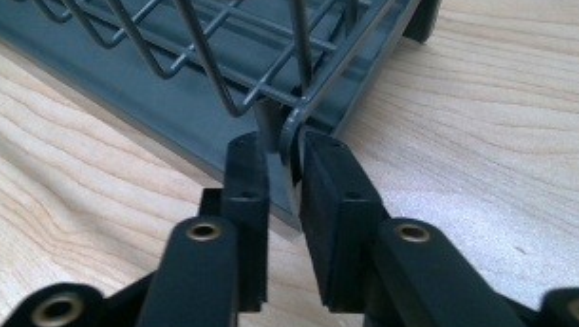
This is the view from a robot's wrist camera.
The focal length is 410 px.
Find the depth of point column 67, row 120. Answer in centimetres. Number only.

17.1

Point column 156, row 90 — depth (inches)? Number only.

5.9

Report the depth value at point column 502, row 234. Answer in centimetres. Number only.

13.2

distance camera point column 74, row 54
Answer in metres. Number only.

0.167

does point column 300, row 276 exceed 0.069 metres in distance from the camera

yep

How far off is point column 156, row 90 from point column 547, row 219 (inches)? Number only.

5.3

